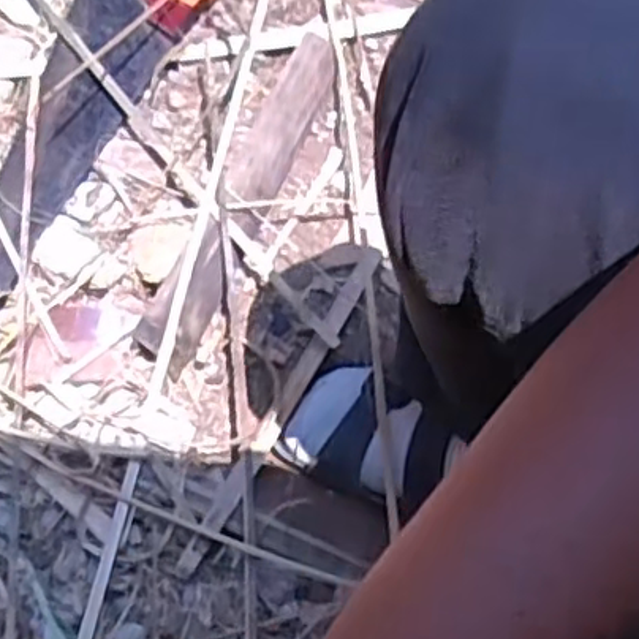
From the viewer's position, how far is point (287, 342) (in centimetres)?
76.7

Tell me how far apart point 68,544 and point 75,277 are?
0.695 ft

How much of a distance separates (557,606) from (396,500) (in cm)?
41.3

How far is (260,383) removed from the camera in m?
0.75

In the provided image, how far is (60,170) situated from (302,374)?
276 mm

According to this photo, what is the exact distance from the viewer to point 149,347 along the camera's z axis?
0.70 m

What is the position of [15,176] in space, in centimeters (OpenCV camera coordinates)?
(-26.1, -12.3, 76.7)

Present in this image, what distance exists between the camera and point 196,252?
2.468 ft

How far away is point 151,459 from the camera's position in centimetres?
67.1

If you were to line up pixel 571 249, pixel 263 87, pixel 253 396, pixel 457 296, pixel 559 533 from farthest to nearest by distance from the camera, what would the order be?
1. pixel 263 87
2. pixel 253 396
3. pixel 457 296
4. pixel 571 249
5. pixel 559 533

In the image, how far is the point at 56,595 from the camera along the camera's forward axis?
25.42 inches

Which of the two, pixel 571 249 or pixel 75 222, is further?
pixel 75 222

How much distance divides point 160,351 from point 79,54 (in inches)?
12.65

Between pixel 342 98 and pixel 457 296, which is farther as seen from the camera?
pixel 342 98

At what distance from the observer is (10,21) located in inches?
34.07

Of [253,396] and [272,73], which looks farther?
[272,73]

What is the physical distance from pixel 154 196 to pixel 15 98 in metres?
0.17

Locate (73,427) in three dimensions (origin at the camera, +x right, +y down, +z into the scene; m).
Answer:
(-0.187, 0.083, 0.690)

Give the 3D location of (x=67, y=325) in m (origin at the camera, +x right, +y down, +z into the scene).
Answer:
(-0.200, 0.005, 0.716)

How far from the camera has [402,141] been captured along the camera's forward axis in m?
0.39

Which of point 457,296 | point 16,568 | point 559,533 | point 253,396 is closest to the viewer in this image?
point 559,533

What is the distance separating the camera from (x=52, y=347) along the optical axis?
2.314 ft

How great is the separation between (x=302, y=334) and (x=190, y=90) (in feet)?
0.90
